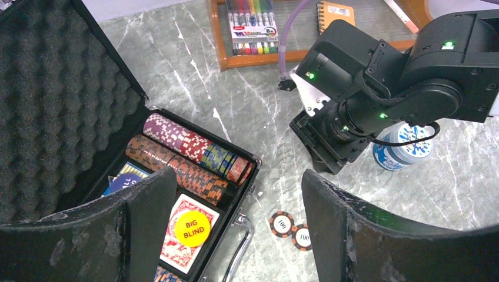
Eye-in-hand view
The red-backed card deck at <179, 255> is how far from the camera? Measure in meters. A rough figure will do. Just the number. 0.35
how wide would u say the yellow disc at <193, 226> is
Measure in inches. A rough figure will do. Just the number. 2
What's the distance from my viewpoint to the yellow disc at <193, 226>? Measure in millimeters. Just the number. 355
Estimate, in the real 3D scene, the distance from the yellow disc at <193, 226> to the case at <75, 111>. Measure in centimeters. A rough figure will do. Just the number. 21
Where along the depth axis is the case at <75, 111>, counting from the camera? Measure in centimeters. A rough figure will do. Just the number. 32
